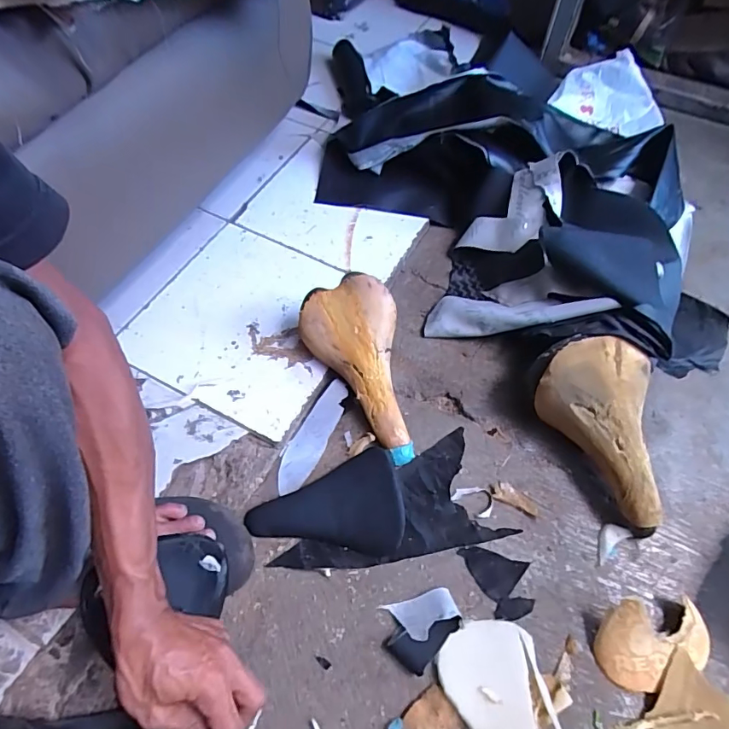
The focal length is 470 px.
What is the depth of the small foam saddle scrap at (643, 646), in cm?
48.9
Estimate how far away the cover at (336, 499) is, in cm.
55.9
